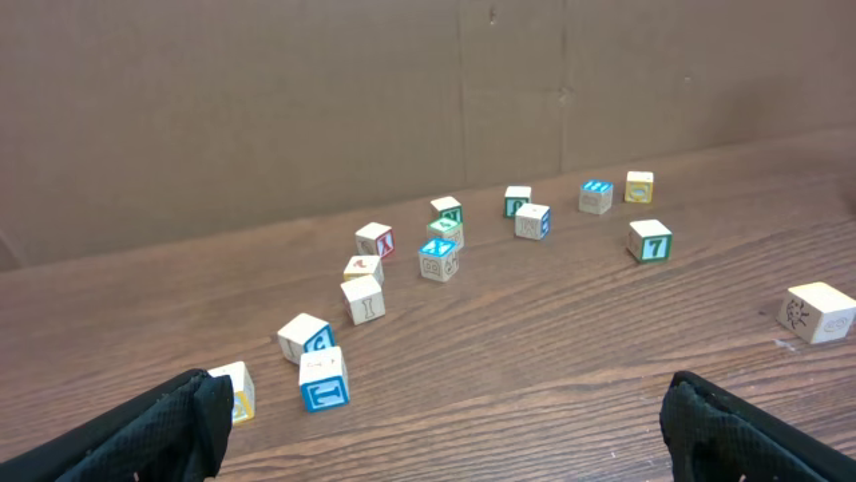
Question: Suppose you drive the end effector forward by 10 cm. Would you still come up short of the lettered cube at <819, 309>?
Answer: Yes.

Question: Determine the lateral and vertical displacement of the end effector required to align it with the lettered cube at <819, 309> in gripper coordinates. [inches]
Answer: right 10.9 and down 4.2

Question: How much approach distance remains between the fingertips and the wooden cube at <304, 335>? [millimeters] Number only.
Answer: 202

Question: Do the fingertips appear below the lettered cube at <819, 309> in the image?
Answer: Yes.

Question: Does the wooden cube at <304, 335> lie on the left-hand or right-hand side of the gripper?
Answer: left

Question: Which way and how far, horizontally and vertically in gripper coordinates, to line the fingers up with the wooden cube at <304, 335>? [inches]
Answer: left 3.8 and down 5.6

